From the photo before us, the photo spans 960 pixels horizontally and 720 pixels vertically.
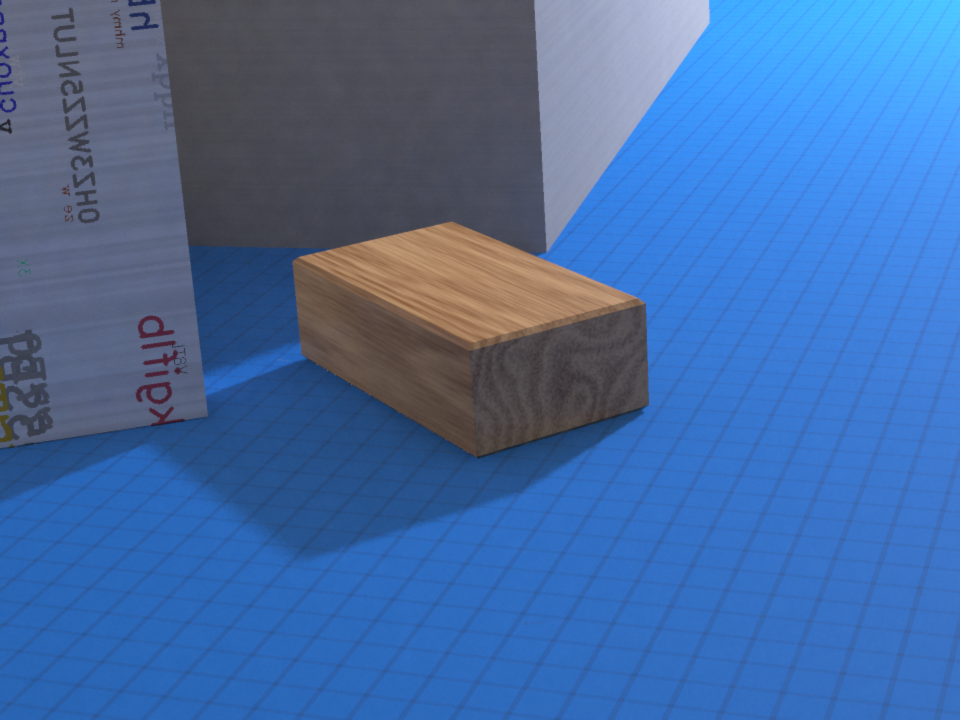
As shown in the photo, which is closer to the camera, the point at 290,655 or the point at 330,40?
the point at 290,655

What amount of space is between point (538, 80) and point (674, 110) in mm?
215

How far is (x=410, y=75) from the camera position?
67.7 centimetres

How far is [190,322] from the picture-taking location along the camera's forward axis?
0.550 metres

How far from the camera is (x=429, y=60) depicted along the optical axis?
0.673 m

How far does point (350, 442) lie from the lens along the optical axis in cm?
53.8

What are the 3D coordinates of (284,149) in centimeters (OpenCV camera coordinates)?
(-6.9, -7.4, 69.8)

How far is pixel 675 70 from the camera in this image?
0.945 metres

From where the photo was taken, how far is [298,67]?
686 mm

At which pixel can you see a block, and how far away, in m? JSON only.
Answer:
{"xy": [473, 336], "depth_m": 0.515}

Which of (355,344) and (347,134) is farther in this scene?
(347,134)

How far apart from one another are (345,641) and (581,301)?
14.1 cm

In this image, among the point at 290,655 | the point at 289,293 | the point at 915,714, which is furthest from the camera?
the point at 289,293

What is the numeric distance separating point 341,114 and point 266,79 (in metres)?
0.029

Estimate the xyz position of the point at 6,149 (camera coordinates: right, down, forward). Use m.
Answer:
(-0.124, -0.055, 0.521)

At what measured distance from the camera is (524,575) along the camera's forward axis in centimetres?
45.7

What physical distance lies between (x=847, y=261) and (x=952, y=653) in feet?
0.870

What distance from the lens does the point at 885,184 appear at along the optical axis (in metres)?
0.742
